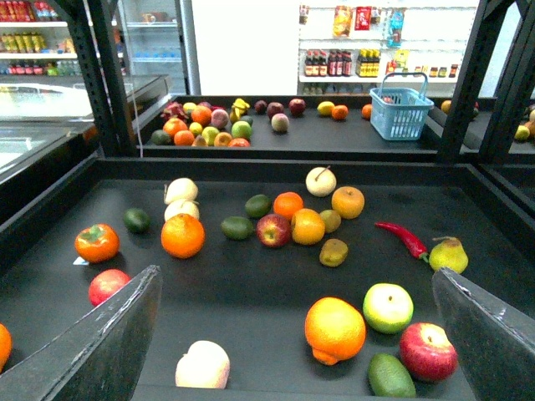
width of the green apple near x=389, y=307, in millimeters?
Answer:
My estimate is 82 millimeters.
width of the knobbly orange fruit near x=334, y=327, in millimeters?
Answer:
My estimate is 95 millimeters.
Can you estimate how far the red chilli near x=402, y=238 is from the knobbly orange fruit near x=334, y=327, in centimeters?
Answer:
My estimate is 38.0 centimeters.
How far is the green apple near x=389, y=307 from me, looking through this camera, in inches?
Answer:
Estimated at 22.1 inches.
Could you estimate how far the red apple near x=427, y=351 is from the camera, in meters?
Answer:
Estimated at 0.484 meters.
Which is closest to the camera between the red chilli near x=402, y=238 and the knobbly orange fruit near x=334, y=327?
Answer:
That would be the knobbly orange fruit.
